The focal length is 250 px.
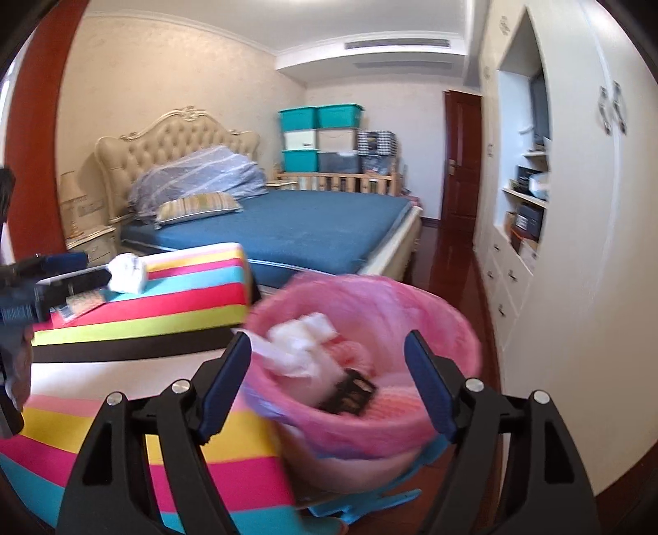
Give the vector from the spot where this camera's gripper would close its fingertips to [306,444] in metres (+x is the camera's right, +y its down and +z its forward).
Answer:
(-0.018, 0.094, 0.030)

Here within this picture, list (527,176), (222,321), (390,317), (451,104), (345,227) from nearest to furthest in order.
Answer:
(222,321) → (390,317) → (345,227) → (527,176) → (451,104)

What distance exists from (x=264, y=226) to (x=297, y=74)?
3.527 meters

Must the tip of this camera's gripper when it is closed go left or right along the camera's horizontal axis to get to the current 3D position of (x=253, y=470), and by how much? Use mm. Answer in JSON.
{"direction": "left", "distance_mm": 54}

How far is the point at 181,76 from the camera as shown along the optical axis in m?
1.659

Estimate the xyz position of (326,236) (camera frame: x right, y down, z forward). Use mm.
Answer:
(-9, -136, 1004)

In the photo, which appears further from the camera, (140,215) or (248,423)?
(140,215)

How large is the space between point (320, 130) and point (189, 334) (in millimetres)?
3397

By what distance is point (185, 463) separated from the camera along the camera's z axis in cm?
4.1

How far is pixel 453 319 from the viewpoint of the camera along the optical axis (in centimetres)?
25.3

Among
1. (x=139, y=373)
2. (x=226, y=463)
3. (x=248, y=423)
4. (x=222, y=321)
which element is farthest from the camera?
(x=222, y=321)

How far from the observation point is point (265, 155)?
3.116m

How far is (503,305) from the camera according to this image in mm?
1140

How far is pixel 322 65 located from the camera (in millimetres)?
2800

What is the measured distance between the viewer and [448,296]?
1783 mm

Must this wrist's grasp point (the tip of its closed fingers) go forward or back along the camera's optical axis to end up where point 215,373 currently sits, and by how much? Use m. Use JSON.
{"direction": "back", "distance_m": 0.050}

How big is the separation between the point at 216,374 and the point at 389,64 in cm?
404.9

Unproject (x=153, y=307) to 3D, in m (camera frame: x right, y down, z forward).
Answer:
(-0.257, 0.053, 0.306)

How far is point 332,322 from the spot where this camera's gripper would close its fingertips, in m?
0.208

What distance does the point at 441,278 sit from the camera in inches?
81.02

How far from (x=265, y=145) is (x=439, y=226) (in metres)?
2.749

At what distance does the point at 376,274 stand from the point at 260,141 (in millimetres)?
2904

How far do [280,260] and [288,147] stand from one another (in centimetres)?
299.0

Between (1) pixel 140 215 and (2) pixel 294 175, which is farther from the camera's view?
(2) pixel 294 175

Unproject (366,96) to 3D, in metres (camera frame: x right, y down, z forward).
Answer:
(0.592, -2.744, 3.292)

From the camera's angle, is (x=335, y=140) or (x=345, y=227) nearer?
(x=345, y=227)

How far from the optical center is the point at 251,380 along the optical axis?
0.559 ft
